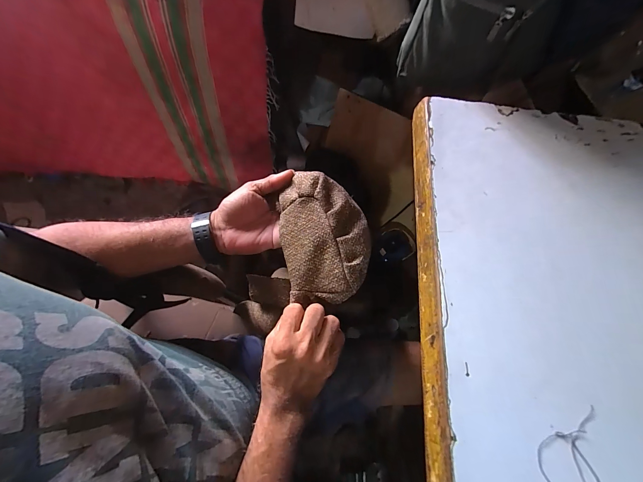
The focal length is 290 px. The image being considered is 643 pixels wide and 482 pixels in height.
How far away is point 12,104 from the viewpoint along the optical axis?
33.22 inches

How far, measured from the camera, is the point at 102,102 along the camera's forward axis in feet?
2.729

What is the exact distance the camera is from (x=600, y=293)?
13.20 inches

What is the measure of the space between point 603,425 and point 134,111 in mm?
1150

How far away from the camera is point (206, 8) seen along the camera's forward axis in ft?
1.951

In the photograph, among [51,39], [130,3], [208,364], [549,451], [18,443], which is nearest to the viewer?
[18,443]

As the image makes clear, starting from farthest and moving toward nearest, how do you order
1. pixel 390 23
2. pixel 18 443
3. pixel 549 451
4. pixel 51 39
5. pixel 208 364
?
1. pixel 51 39
2. pixel 390 23
3. pixel 208 364
4. pixel 549 451
5. pixel 18 443

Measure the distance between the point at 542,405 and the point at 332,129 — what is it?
3.082ft

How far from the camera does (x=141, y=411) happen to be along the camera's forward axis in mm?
239

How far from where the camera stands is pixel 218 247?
384 millimetres

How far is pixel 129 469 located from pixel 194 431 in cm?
7.6

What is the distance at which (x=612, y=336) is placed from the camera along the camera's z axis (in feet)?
1.044

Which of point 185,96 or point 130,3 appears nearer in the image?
point 130,3

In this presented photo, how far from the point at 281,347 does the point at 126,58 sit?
821mm

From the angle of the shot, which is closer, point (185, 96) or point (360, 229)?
point (360, 229)

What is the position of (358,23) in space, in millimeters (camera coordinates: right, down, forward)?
(68, -405, 533)

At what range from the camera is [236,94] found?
782 millimetres

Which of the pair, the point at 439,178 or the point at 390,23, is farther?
the point at 390,23

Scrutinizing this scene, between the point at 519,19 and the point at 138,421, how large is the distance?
61.5cm

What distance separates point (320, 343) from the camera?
0.330 m

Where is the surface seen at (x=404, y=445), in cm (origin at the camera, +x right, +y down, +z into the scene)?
(24.3, 59.5, 83.4)

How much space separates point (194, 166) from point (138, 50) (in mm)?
396

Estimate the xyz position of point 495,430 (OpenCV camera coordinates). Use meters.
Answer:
(0.166, 0.181, 0.274)
